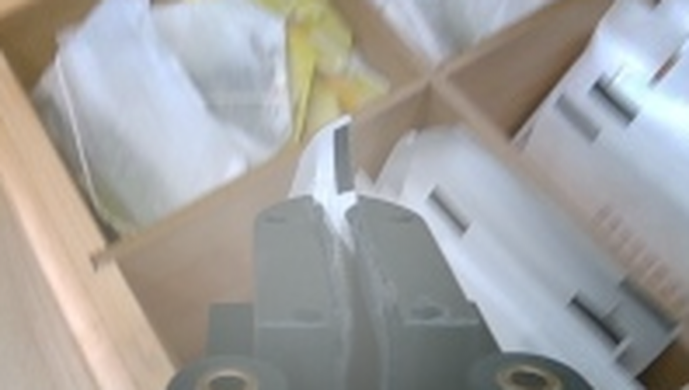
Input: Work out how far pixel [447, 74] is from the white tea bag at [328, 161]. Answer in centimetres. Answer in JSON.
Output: {"value_cm": 4.0}
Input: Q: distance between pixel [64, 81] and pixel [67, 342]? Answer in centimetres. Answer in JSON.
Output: {"value_cm": 7.7}
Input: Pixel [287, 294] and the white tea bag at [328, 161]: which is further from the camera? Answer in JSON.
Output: {"value": "white tea bag at [328, 161]"}
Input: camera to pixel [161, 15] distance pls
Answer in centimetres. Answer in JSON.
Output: {"value_cm": 16.6}
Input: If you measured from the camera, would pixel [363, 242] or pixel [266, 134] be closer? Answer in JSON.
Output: {"value": "pixel [363, 242]"}
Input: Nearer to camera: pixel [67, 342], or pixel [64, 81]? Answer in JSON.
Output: {"value": "pixel [64, 81]"}
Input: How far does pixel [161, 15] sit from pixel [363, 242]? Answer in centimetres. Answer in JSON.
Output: {"value_cm": 9.5}
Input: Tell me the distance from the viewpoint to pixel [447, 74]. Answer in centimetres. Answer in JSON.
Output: {"value_cm": 14.5}
